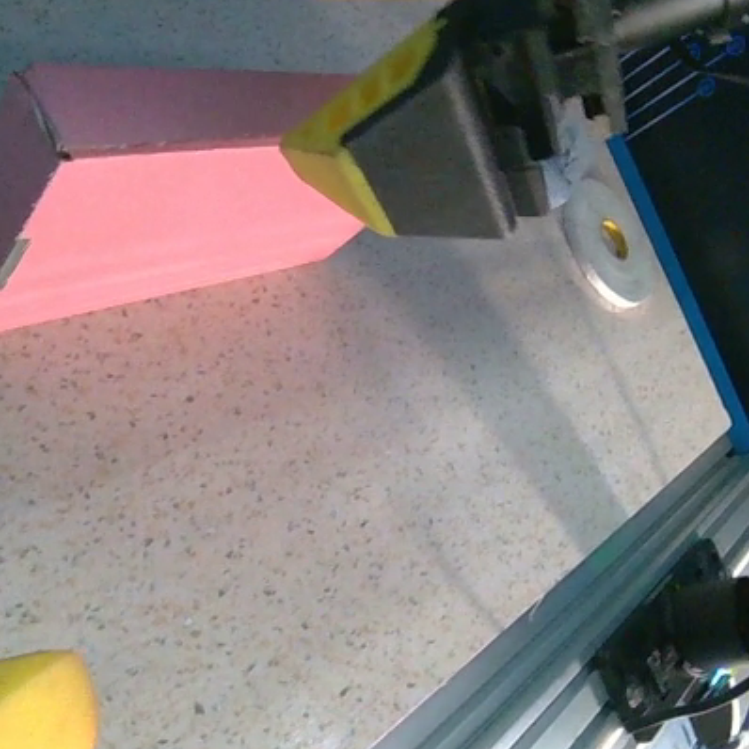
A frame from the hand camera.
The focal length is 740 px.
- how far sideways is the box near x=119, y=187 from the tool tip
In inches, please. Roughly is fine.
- 4 inches left
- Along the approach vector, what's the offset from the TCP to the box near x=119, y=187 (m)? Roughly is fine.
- 0.17 metres
